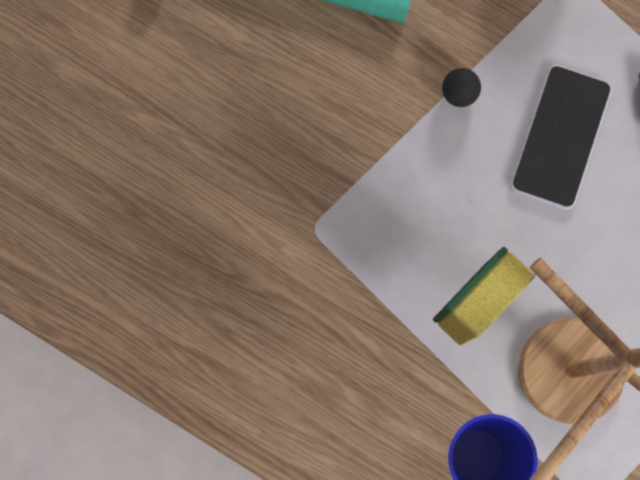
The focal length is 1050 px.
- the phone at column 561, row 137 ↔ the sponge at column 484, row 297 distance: 277 millimeters.
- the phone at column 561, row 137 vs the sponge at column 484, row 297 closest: The sponge.
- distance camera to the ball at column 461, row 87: 1048 millimeters.
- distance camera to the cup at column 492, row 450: 861 millimeters.
